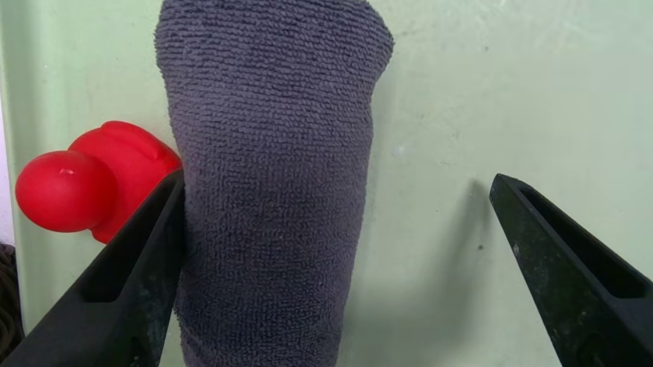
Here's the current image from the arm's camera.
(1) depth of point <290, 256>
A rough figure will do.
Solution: Roughly 10 cm
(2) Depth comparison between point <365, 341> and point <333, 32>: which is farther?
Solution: Point <365, 341>
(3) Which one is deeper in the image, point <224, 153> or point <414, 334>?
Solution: Point <414, 334>
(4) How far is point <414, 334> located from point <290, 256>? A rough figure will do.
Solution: Roughly 8 cm
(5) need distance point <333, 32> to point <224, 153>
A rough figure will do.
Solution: Roughly 4 cm
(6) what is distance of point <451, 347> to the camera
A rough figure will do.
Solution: Roughly 15 cm
